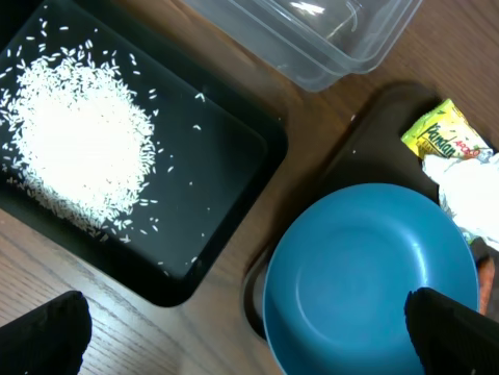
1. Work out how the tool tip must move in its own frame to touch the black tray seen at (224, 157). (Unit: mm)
21 millimeters to the left, 45 millimeters down, 234 millimeters forward
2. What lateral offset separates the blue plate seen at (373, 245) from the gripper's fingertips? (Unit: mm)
129 millimeters to the right
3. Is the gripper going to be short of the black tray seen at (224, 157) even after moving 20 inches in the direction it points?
No
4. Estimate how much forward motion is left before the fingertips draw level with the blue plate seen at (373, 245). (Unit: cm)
Approx. 21.0 centimeters
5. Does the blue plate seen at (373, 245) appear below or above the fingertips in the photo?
Above
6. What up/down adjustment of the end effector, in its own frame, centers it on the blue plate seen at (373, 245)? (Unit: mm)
129 millimeters down
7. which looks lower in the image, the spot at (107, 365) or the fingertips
The spot at (107, 365)
